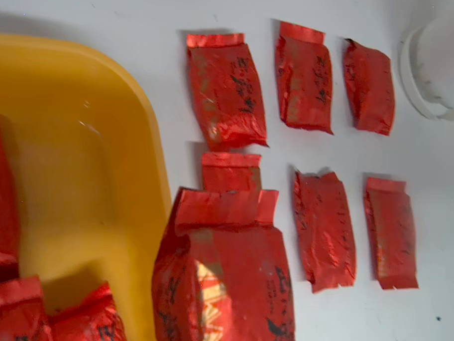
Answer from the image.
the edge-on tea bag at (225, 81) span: 3.7in
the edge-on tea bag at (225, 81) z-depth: 10.9in
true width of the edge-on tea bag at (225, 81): 2.4in
